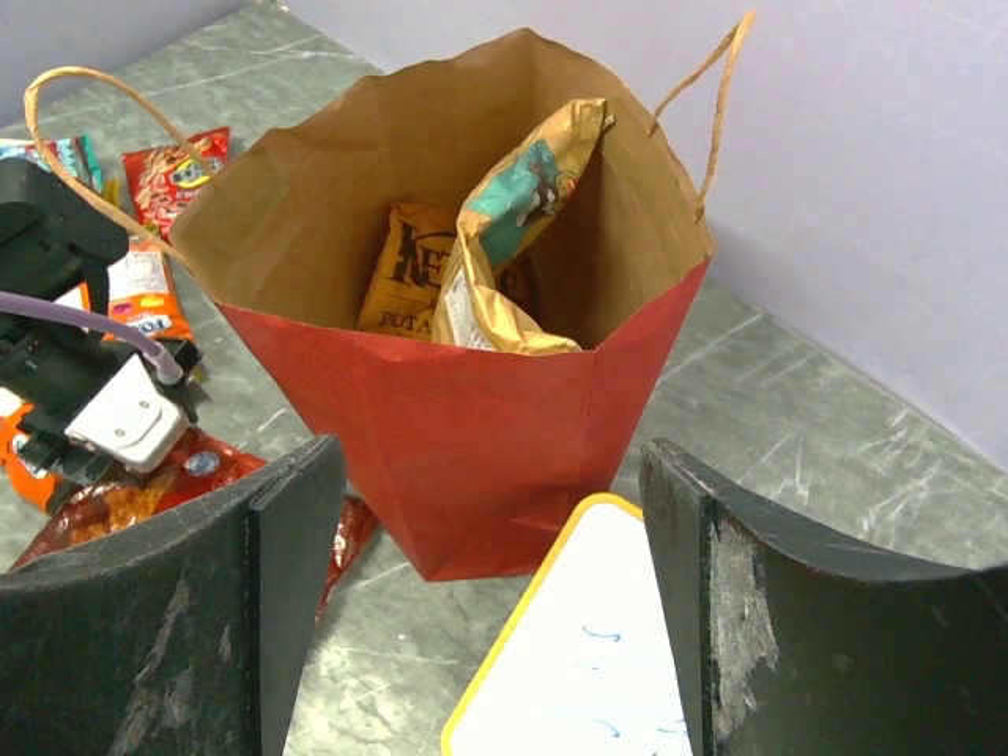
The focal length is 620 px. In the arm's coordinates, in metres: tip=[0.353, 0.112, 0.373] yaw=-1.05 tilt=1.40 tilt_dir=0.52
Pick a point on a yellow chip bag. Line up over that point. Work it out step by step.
Yellow chip bag: pixel (529, 185)
Going straight down, the gripper lands at: (482, 632)
Error right in the picture ≈ 0.016 m
Error up in the picture ≈ 0.215 m
Picture right, in the arm's axes = (cos(yaw), sin(yaw)) = (cos(-1.05), sin(-1.05)) = (0.498, -0.867)
Picture up, in the arm's axes = (-sin(yaw), cos(yaw)) = (0.867, 0.498)
Move = error right · picture right + error up · picture up = 0.016 · (0.498, -0.867) + 0.215 · (0.867, 0.498) = (0.194, 0.093) m
Goal = tip + move = (0.353, 0.112) + (0.194, 0.093) = (0.547, 0.205) m
Distance to move = √(0.194² + 0.093²) = 0.215 m
Lined up already (within 0.02 m)? 0.215 ≥ 0.02, so no
